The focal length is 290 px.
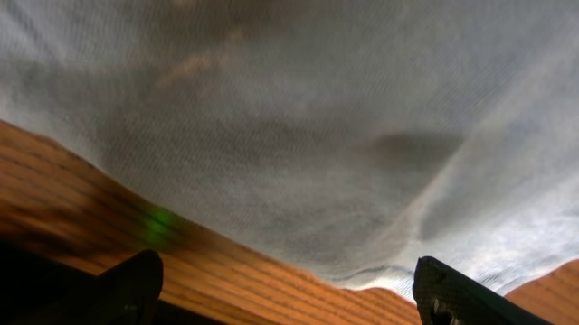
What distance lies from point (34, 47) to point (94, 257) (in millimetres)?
87

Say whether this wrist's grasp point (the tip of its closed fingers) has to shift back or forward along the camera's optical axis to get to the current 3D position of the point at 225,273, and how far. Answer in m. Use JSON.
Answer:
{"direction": "forward", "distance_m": 0.030}

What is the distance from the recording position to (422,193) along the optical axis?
3.67 inches

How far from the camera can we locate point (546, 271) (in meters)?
0.11

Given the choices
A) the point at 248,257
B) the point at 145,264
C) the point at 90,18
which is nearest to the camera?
the point at 90,18

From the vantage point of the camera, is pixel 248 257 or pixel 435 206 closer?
pixel 435 206

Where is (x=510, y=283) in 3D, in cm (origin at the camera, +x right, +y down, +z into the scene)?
(8.9, 4.9, 11.7)

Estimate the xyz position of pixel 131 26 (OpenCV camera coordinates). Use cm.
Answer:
(-3.6, -3.1, 6.5)

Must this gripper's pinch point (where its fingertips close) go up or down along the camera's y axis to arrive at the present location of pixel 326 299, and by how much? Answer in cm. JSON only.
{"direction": "down", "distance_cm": 2.9}

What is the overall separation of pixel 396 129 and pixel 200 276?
0.10 metres

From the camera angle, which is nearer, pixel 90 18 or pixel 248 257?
pixel 90 18

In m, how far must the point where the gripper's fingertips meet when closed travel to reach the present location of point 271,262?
0.03

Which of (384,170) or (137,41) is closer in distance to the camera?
(137,41)

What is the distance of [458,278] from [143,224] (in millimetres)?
102

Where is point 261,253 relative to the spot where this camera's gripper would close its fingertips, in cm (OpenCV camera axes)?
(-1.0, 0.1, 2.0)

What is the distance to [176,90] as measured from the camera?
0.07 metres

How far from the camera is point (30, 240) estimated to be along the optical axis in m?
0.12

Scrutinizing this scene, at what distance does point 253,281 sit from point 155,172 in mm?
66

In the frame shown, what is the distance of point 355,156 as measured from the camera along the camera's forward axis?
86 millimetres

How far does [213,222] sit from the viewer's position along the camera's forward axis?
101 millimetres

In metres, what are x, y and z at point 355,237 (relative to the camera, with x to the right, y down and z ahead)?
(0.023, 0.027, 0.105)

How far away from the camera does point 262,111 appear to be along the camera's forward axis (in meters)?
0.08

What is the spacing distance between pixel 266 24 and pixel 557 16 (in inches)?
2.39

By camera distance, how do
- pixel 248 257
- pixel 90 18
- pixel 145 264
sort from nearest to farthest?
pixel 90 18
pixel 145 264
pixel 248 257

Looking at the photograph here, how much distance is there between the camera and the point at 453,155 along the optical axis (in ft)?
0.28

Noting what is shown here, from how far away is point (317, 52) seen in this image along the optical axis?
2.65 inches
